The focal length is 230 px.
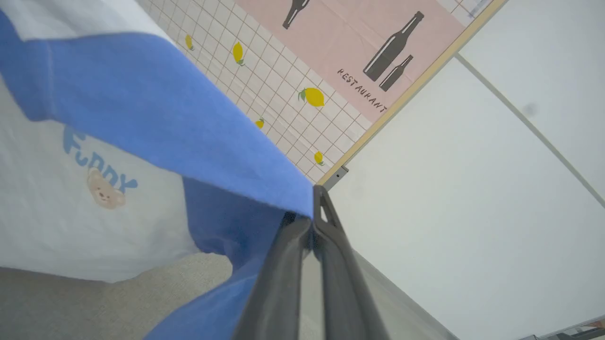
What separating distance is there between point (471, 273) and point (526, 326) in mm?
393

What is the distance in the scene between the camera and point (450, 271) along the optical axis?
1.008 m

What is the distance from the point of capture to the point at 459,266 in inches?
38.77

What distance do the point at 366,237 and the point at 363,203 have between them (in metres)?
0.183

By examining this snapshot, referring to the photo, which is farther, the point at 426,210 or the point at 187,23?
the point at 426,210

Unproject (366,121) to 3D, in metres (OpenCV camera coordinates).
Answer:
(0.192, -0.137, 0.694)

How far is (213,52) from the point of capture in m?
0.761

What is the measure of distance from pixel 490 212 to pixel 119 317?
1.102 metres

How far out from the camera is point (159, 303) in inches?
12.64

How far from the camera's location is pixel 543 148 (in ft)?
2.367

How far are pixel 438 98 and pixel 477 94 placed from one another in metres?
0.114

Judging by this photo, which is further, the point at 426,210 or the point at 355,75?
the point at 426,210

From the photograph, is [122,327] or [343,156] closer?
[122,327]

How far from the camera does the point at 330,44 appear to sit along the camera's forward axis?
64.8 cm

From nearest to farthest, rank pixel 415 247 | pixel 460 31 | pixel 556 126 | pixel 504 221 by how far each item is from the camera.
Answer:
pixel 460 31, pixel 556 126, pixel 504 221, pixel 415 247

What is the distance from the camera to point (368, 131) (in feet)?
2.303

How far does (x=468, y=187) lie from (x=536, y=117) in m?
0.297

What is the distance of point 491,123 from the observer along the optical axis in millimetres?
751

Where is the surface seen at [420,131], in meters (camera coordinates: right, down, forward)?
(0.422, -0.131, 0.830)

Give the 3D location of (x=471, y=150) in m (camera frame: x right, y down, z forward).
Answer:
(0.590, -0.060, 0.800)

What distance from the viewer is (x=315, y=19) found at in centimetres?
63.5

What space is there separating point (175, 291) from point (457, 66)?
92.9cm

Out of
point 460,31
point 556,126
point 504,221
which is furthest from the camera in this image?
point 504,221
